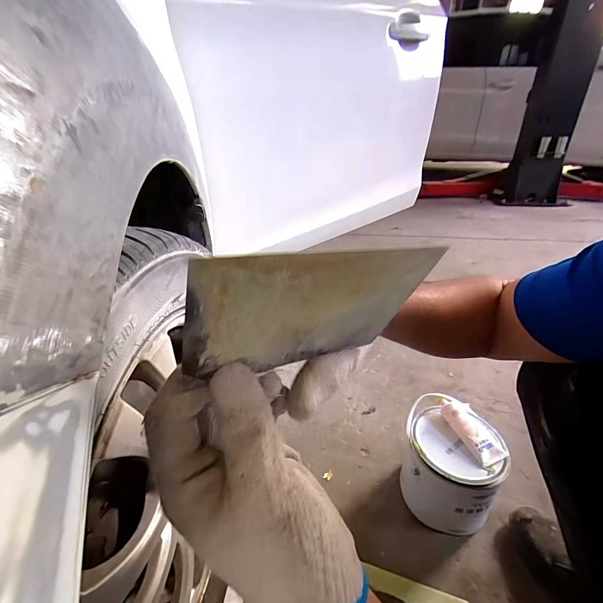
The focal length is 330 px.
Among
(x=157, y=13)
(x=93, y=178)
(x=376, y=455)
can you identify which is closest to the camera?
(x=93, y=178)

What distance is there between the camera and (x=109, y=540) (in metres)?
0.28

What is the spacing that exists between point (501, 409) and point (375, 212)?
0.76 meters

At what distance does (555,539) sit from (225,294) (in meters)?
0.71

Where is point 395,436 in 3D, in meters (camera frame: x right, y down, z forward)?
(0.218, 0.314, 0.755)

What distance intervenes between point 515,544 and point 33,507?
0.73 m

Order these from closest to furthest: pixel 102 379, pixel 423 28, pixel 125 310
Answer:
pixel 102 379, pixel 125 310, pixel 423 28

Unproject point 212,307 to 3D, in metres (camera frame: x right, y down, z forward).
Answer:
(-0.036, 0.002, 0.130)

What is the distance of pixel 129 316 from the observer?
249 mm

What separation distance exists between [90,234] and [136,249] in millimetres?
161

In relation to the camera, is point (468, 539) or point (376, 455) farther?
point (376, 455)

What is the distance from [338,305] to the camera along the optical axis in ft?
0.57

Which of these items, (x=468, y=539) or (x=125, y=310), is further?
(x=468, y=539)

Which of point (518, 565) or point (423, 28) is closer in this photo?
point (518, 565)

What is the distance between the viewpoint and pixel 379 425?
2.548 feet

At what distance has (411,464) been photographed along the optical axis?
1.873 ft

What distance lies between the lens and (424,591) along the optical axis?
1.665ft

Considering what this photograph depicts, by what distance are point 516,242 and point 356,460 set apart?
5.944 ft

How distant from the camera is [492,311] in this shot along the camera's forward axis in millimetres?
357

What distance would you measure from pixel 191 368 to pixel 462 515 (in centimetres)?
60.9

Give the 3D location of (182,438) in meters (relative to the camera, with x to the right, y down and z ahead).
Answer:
(-0.057, 0.065, 0.155)

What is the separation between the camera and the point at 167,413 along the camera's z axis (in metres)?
0.15

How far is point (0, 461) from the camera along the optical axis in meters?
0.07
